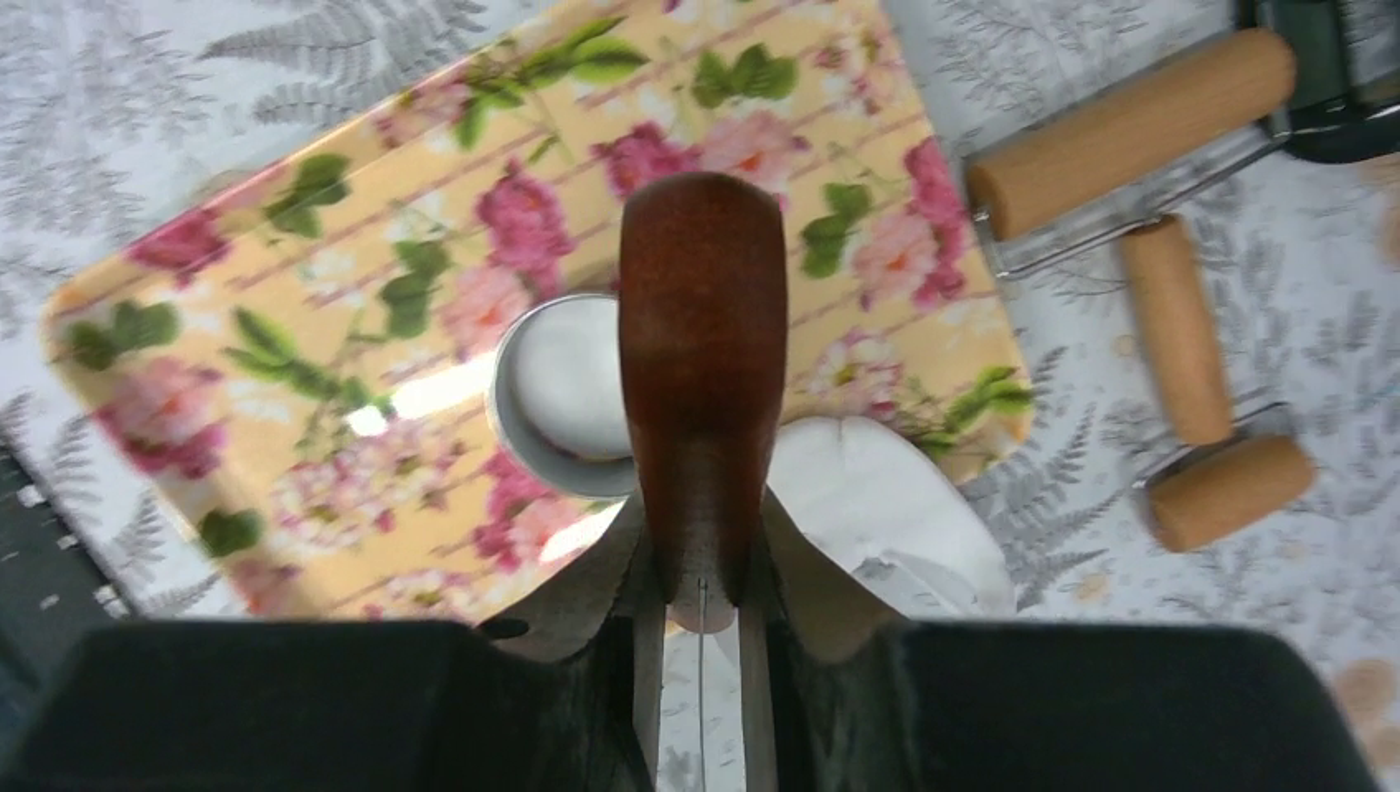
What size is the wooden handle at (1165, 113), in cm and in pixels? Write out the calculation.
Real size ≈ 11.2 cm
Endpoints: (981, 206), (1291, 51)
Size in pixels = √((1291 - 981)² + (206 - 51)²) = 347 px
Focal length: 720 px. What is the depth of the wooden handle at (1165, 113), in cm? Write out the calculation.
Depth = focal length · real size / size in pixels = 720 · 11.2 / 347 = 23.2 cm
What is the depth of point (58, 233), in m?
0.238
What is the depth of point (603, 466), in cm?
26.4
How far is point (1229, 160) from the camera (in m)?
0.271
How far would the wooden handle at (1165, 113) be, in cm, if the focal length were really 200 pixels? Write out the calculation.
Depth = focal length · real size / size in pixels = 200 · 11.2 / 347 = 6.5 cm
